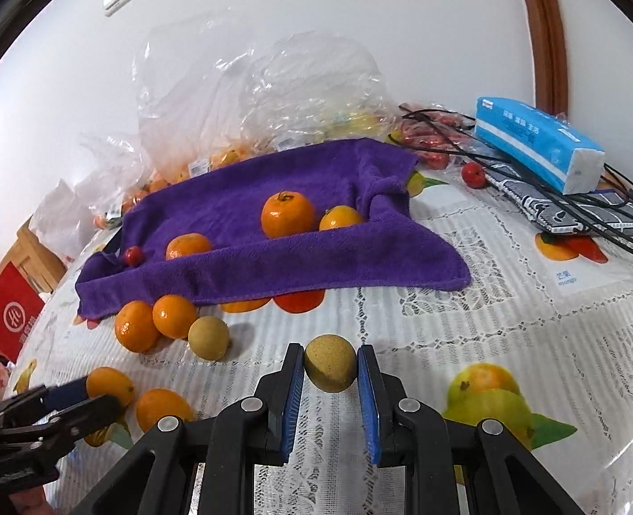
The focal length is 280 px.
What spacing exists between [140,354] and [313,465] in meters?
0.160

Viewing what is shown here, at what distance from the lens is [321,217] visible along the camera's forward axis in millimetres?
243

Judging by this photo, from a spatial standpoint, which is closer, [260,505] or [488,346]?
[260,505]

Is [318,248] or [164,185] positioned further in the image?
[164,185]

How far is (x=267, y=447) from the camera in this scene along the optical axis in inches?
2.34

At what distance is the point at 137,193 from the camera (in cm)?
40.1

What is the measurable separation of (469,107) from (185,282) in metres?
0.540

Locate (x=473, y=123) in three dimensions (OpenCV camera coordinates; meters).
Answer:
(0.229, -0.207, 0.328)

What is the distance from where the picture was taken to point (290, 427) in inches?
2.75

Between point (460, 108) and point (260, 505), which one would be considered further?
point (460, 108)

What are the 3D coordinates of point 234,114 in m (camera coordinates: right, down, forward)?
(-0.123, -0.214, 0.358)

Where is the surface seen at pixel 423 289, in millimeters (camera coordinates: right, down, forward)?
(67, 20, 162)

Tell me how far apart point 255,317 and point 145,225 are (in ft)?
0.845

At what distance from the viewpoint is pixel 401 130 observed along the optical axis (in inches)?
12.17

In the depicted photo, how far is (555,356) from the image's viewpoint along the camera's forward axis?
10.0 cm

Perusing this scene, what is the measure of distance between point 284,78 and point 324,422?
33.6 cm

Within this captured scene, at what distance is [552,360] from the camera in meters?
0.099

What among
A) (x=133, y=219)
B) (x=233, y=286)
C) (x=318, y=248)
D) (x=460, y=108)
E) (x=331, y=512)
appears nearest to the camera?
(x=331, y=512)

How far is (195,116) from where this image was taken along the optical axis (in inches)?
13.17

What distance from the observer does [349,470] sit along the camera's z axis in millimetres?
91

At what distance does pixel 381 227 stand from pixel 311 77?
0.224 m

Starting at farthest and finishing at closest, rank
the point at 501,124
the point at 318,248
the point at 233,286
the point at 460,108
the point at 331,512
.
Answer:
the point at 460,108
the point at 501,124
the point at 233,286
the point at 318,248
the point at 331,512

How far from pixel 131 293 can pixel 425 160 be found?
33.3 centimetres
